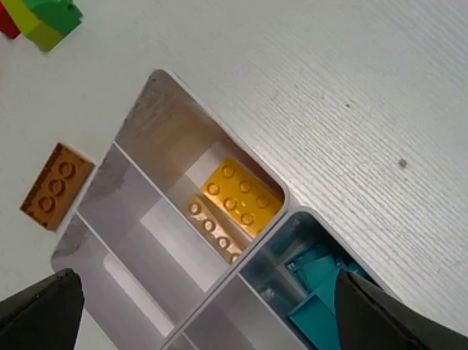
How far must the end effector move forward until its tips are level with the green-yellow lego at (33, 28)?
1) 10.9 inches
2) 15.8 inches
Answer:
1) 10.9 inches
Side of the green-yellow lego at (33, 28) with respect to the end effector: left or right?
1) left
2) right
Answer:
1) left
